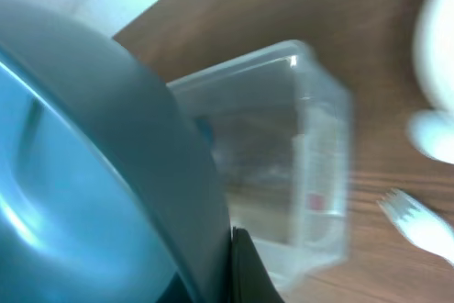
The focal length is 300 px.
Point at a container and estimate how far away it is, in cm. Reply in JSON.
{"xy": [266, 102], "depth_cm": 37.3}
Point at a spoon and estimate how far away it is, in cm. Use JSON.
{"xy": [441, 139], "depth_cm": 23.1}
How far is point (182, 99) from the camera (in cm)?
41.1
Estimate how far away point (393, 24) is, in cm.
28.3
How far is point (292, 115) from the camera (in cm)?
34.4
